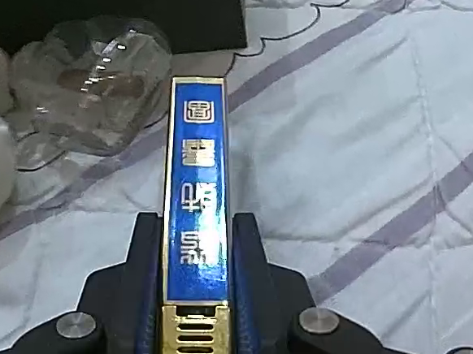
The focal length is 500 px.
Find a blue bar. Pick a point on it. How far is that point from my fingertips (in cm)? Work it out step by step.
Where the fingertips would meet: pixel (195, 243), depth ~ 12.9 cm
Blue bar: pixel (197, 199), depth ~ 10.9 cm
Ahead = object depth - fingertip depth = 10.9 - 12.9 = -2.0 cm
Right of the fingertips ~ 0.0 cm
Down from the fingertips ~ -1.6 cm
Straight-line distance = sqrt(ahead**2 + right**2 + down**2) = sqrt((-2.0)**2 + 0.0**2 + (-1.6)**2) = 2.6 cm
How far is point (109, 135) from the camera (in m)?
0.15
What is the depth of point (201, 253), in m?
0.10
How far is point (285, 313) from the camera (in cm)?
8.0
